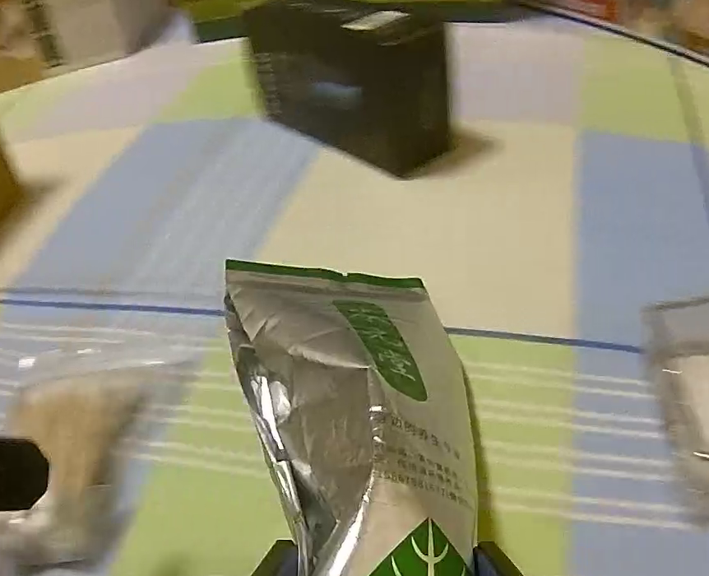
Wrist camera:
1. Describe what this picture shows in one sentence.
A silver, white and green foil pouch is in front of the gripper over a checked tablecloth, with a black box and clear plastic packages around it.
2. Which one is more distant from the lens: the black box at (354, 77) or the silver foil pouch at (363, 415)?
The black box
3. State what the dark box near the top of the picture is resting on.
The black box is on a checked, pastel-coloured tablecloth.
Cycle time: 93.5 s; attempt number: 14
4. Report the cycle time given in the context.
93.5 s
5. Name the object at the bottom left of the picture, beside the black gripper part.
A clear plastic bag with tan contents
